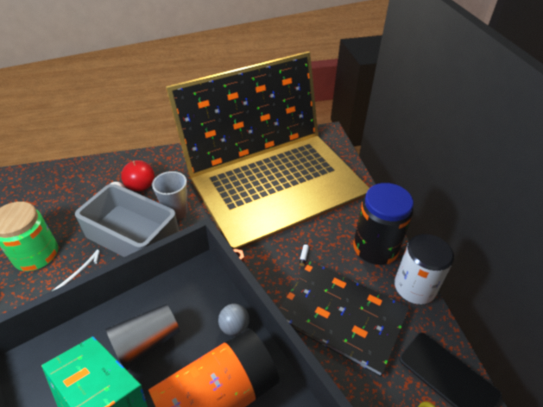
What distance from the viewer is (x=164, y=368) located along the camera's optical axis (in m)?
0.66

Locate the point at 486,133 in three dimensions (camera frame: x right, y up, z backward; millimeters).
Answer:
(354, 116, -680)

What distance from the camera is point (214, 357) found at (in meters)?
0.58

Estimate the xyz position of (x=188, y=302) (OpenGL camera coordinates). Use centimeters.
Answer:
(-14.3, -17.0, -73.5)

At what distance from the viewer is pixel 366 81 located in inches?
79.58

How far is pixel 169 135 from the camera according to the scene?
2.38 metres

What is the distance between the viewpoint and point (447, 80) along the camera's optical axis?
757mm

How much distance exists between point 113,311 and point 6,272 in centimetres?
23.0

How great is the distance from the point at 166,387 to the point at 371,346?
12.46 inches

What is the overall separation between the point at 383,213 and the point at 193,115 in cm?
44.6

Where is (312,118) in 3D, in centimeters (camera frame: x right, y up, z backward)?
(10.2, 20.9, -102.0)

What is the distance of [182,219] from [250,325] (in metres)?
0.28

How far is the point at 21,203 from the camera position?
0.75 m

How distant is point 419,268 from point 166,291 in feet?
1.42

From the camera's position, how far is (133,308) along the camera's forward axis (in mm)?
727

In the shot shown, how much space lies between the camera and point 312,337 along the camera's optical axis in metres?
0.69

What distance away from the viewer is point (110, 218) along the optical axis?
86.7 centimetres
